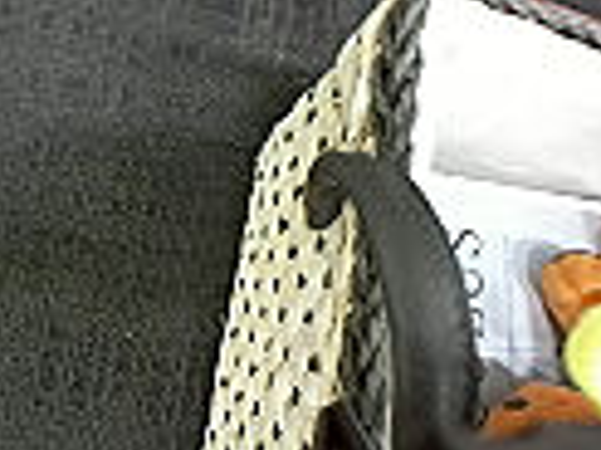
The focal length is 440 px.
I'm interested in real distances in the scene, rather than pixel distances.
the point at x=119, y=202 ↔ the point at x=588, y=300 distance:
0.26 meters
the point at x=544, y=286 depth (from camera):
0.23 meters
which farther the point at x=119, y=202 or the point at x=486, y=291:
the point at x=119, y=202
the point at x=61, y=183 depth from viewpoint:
0.26 meters
